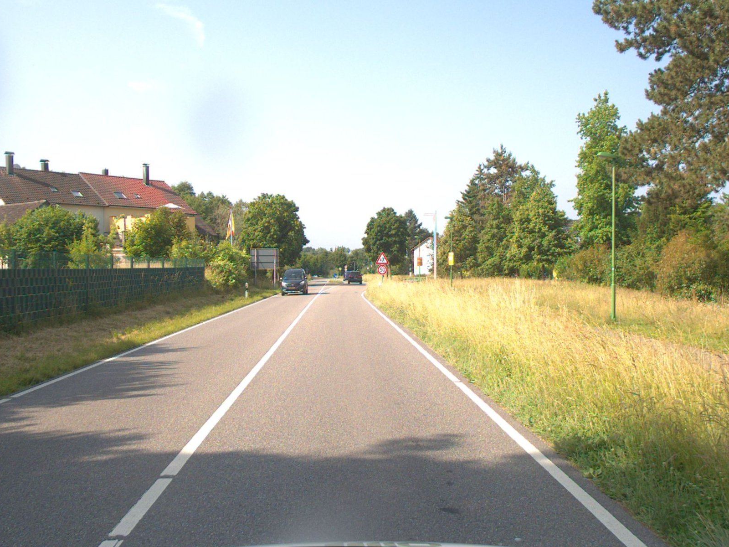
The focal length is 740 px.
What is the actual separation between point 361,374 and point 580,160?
2691 inches

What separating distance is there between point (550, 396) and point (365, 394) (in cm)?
237

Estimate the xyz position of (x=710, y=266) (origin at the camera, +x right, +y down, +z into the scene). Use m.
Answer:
(14.93, -0.30, 32.25)

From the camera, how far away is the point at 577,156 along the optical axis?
77.5 meters

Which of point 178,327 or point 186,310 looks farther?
point 186,310

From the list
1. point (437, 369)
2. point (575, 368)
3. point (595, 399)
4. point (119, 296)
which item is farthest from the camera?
point (119, 296)

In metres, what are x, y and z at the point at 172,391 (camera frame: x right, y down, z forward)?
(-2.53, 1.48, 9.64)

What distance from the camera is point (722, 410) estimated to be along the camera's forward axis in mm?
4768

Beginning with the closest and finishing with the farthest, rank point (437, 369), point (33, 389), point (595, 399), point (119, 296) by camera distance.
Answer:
1. point (595, 399)
2. point (33, 389)
3. point (437, 369)
4. point (119, 296)

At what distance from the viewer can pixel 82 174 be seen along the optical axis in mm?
77535

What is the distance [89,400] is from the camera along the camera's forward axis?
9.21 meters

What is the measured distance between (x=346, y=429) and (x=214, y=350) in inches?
323

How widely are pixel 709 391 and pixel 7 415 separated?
747 centimetres

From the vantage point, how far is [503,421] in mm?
7887

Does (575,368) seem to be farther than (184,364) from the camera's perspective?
No

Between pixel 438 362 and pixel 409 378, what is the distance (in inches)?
83.9

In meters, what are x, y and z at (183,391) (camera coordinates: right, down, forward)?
(-2.38, 1.48, 9.66)

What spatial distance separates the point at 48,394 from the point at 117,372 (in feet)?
6.89

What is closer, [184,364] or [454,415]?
[454,415]

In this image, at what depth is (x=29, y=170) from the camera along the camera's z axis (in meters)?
72.8

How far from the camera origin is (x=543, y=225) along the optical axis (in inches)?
2326

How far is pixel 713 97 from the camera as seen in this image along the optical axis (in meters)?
25.3

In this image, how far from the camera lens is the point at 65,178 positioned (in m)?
75.7
